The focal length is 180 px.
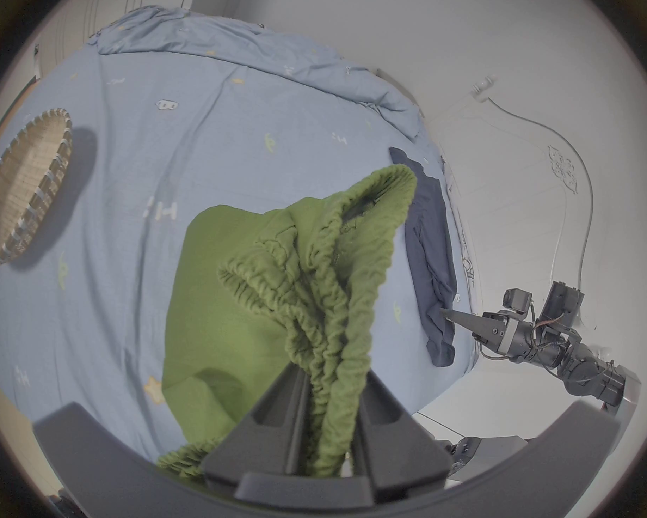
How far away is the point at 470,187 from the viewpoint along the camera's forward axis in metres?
0.691

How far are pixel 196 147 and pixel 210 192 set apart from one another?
98 mm

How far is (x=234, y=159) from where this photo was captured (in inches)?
10.81

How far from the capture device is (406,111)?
2.001 ft

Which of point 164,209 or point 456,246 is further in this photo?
point 456,246

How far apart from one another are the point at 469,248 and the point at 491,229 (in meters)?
0.126

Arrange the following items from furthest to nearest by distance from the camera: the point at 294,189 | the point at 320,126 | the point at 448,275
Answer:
the point at 448,275
the point at 320,126
the point at 294,189

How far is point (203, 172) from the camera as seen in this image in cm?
24.3

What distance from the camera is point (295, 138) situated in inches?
13.94

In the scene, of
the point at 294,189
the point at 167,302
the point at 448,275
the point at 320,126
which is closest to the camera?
the point at 167,302

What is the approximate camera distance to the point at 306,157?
0.355m

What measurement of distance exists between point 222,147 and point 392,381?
566 mm

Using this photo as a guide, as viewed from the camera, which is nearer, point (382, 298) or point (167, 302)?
point (167, 302)

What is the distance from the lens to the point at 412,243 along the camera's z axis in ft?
1.506

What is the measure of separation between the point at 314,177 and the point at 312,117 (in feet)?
0.676

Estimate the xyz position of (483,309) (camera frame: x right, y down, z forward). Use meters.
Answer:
(0.666, 0.210, 0.586)

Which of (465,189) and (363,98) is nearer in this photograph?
(363,98)

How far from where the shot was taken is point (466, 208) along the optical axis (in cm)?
70.9

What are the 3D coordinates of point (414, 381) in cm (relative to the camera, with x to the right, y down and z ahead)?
(22.4, 29.9, 36.3)

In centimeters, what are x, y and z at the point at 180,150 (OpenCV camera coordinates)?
(-24.0, -18.2, 22.7)

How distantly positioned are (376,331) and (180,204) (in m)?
0.401

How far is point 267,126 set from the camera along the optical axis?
0.325 metres

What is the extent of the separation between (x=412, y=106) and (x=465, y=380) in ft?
3.920
